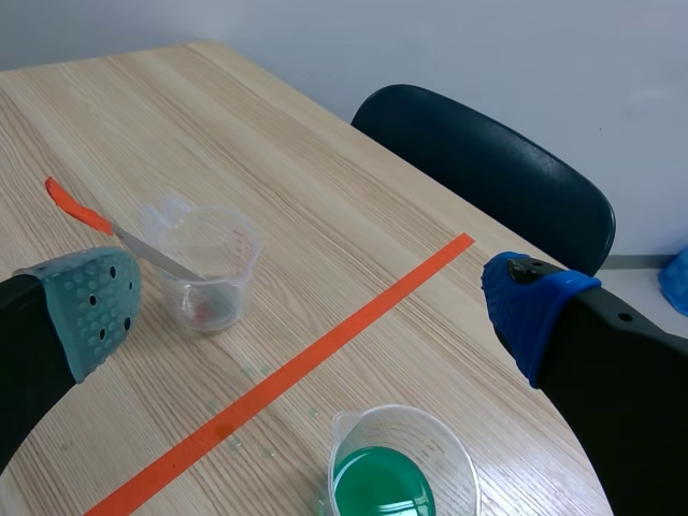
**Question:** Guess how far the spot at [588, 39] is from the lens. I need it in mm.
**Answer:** 959 mm

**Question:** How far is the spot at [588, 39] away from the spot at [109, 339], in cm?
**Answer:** 117.5 cm

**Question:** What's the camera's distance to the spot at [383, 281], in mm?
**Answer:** 473 mm

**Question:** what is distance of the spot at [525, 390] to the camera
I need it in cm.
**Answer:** 40.5 cm

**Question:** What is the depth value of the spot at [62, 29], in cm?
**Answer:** 75.1 cm

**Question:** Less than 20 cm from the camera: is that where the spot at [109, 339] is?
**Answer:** Yes

